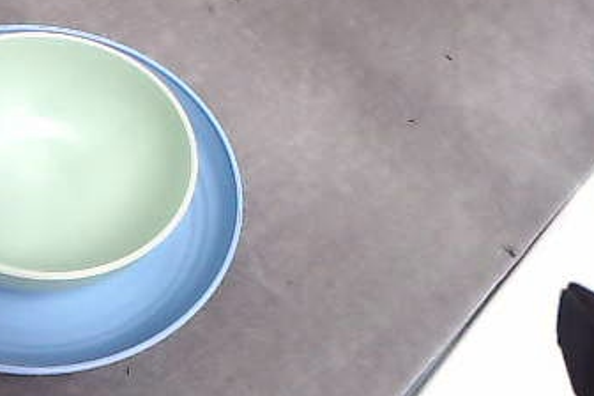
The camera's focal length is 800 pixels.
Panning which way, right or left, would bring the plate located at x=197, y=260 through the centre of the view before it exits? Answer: left
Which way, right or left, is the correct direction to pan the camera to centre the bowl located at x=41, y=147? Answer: left
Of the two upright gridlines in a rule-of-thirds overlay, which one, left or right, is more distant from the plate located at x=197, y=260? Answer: right
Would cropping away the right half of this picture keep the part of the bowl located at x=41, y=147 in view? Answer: yes
